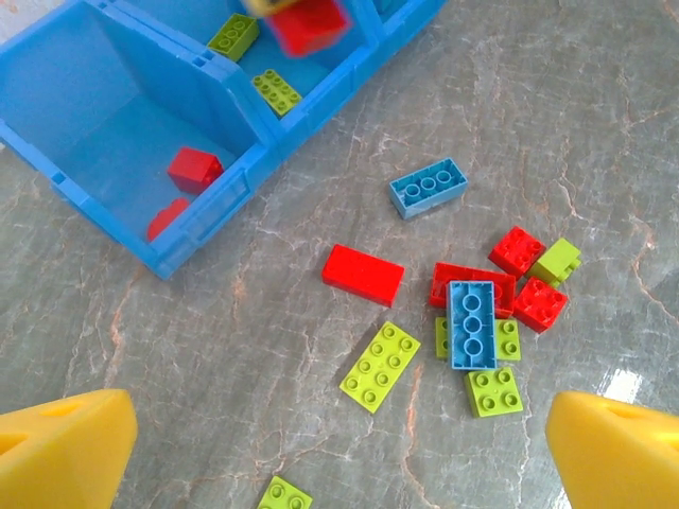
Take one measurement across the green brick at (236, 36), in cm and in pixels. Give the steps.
Actual size ≈ 4.0 cm
Endpoints: (223, 26), (249, 46)
Size in pixels = √((249 - 223)² + (46 - 26)²) = 33 px
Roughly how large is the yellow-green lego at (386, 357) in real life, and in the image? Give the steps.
Actual size ≈ 6.3 cm
Endpoints: (356, 400), (405, 332)
Size in pixels = √((405 - 356)² + (400 - 332)²) = 84 px
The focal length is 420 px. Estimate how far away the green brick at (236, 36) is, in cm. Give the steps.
Distance = focal length · actual size / size in pixels = 420 · 4.0 / 33 = 50.9 cm
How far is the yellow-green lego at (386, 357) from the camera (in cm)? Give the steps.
Distance = focal length · actual size / size in pixels = 420 · 6.3 / 84 = 31.5 cm
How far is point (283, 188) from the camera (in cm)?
41.4
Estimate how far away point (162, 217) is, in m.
0.368
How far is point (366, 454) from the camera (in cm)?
30.6
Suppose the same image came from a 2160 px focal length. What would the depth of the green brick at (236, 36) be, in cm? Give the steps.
Distance = focal length · actual size / size in pixels = 2160 · 4.0 / 33 = 261.8 cm
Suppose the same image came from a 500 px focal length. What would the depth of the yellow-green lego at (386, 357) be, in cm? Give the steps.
Distance = focal length · actual size / size in pixels = 500 · 6.3 / 84 = 37.5 cm
